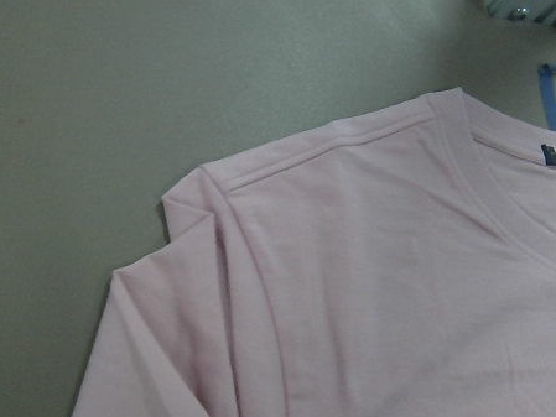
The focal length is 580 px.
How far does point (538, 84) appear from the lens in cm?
34.2

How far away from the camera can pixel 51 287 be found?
211 millimetres

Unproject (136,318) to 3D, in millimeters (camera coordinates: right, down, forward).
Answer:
(-54, 42, 216)

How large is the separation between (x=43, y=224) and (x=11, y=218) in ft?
0.040

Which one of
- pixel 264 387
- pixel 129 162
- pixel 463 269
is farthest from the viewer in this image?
pixel 463 269

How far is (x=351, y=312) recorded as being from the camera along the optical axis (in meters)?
0.246

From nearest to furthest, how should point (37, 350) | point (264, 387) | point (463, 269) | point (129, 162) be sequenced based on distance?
point (37, 350)
point (264, 387)
point (129, 162)
point (463, 269)

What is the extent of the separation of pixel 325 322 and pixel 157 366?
0.236 feet

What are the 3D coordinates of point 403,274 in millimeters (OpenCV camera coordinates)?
(56, 30, 263)

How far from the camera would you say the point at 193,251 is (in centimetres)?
23.4

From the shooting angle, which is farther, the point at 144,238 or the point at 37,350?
the point at 144,238

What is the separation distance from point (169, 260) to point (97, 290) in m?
0.031

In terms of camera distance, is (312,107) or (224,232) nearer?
(224,232)

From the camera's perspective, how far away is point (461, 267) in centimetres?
27.4

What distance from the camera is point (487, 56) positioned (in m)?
0.338

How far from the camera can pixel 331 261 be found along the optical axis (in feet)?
0.832

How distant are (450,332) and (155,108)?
0.164 metres

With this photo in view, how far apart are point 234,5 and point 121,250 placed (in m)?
0.143

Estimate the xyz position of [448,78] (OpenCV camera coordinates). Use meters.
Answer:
(0.092, -0.070, 0.321)

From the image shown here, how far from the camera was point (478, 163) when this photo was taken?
0.995ft

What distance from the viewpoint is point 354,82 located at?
0.982 ft

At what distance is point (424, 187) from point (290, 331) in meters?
0.103

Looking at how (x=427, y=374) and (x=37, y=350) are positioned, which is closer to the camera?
(x=37, y=350)
